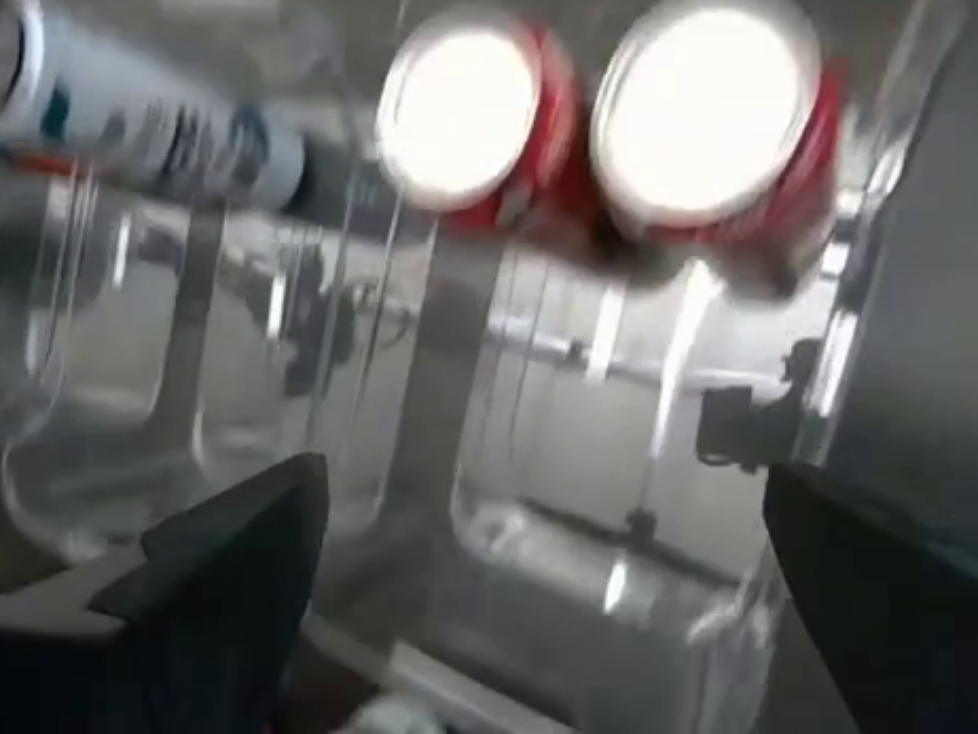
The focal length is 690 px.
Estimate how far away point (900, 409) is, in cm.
26.4
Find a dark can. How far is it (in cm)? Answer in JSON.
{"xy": [60, 96], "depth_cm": 26.1}
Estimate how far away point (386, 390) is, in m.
0.37
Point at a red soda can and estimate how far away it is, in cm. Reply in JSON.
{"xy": [718, 108], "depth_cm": 16.2}
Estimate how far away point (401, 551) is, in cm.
36.2
